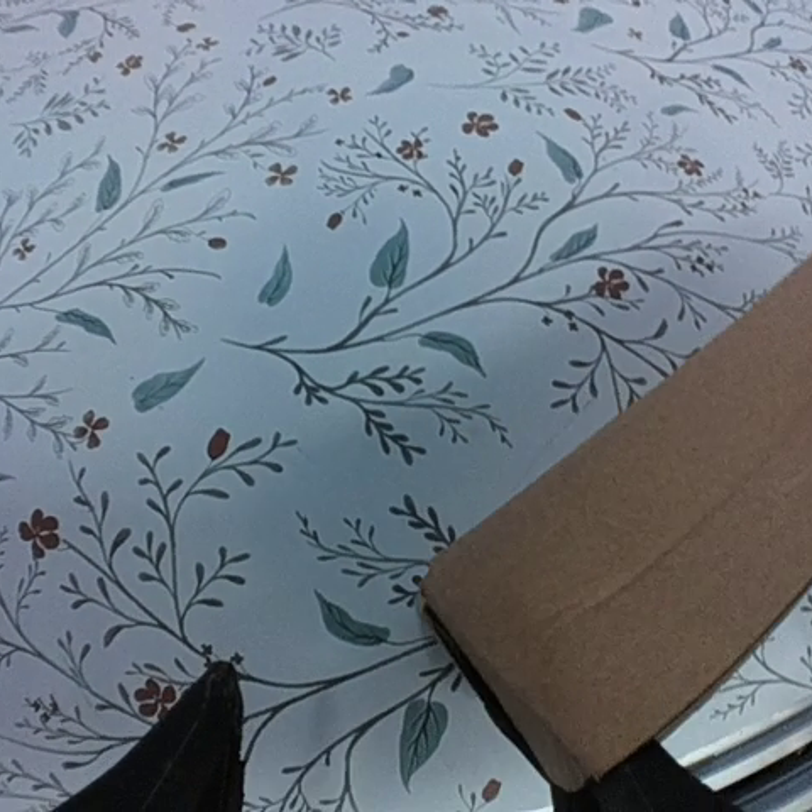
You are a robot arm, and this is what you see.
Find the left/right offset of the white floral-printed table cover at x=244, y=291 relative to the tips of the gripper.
0.060 metres to the left
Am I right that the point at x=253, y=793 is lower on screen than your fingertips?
yes
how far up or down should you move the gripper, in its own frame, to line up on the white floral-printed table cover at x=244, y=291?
0.033 metres up
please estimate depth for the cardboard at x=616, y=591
0.090 metres
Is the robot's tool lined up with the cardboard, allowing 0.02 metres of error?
no
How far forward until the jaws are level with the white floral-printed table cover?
0.153 metres
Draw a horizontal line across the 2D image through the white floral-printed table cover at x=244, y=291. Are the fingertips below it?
yes
